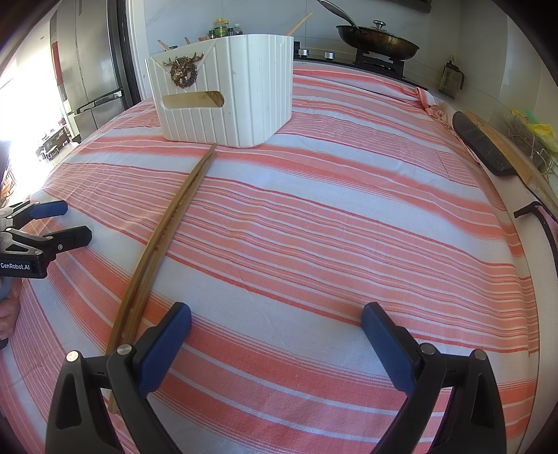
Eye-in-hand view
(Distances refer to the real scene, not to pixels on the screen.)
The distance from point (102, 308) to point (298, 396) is 5.3in.
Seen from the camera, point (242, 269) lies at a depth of 5.0in.
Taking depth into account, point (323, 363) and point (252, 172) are 6.2in apart.
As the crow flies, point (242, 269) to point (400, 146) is 9.8in.
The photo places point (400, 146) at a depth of 8.8in.
